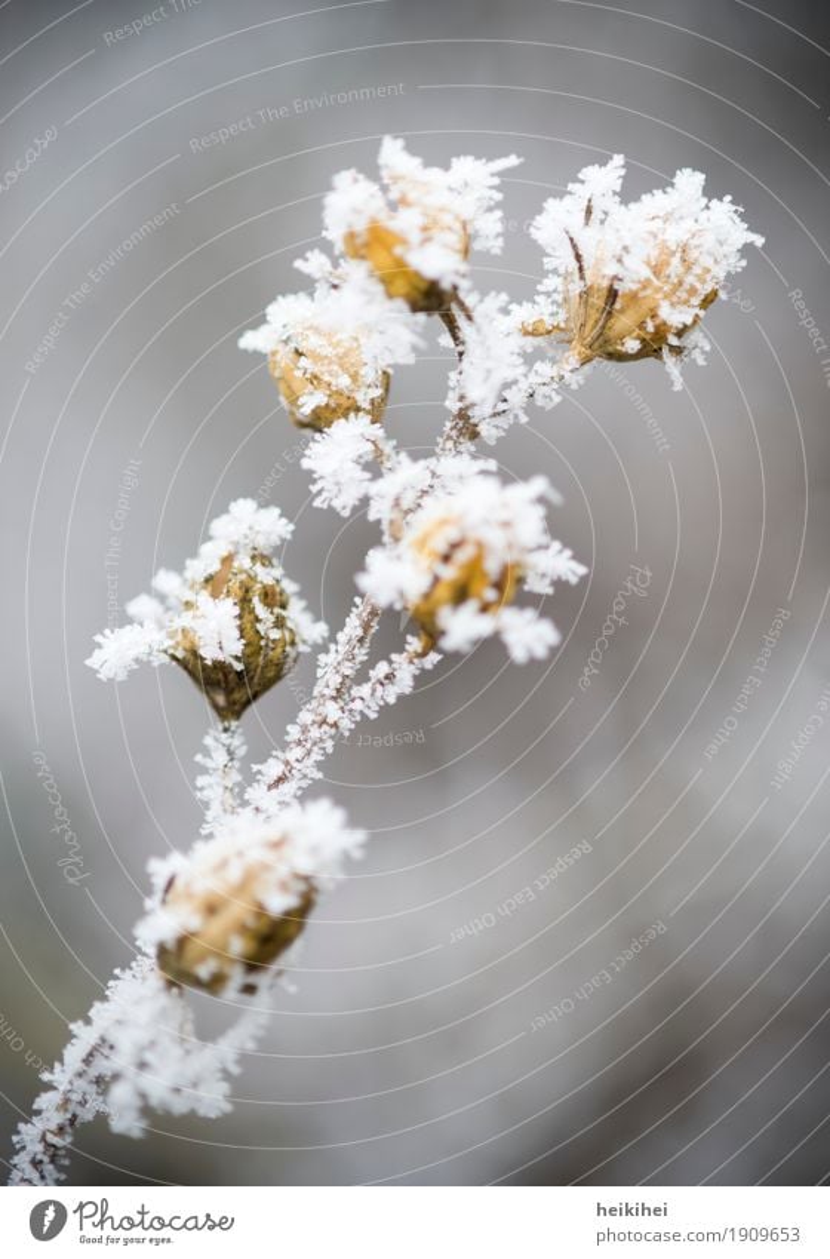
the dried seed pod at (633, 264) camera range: 0.06 metres.
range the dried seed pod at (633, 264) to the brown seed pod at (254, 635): 0.03 metres.
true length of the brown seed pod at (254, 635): 0.01 metres.
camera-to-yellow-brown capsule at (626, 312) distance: 0.07 metres.
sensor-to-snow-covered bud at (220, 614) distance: 0.07 metres.
